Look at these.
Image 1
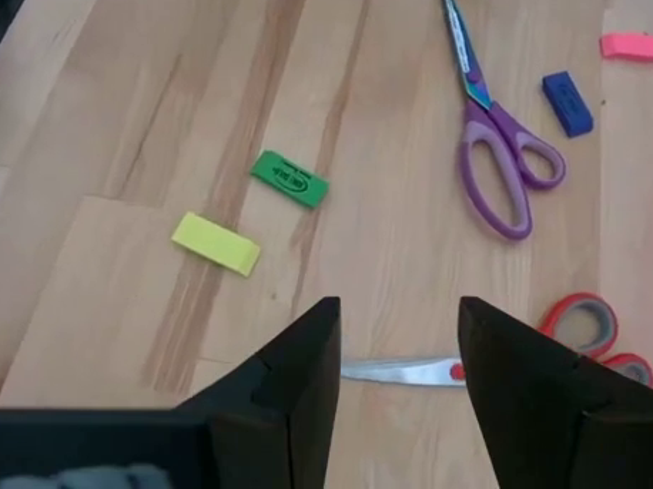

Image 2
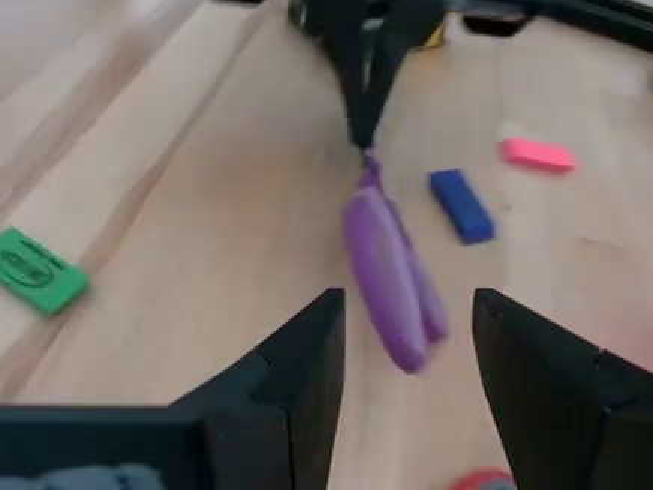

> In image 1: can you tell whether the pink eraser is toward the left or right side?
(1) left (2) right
2
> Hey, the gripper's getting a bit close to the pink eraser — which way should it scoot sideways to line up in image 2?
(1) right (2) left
1
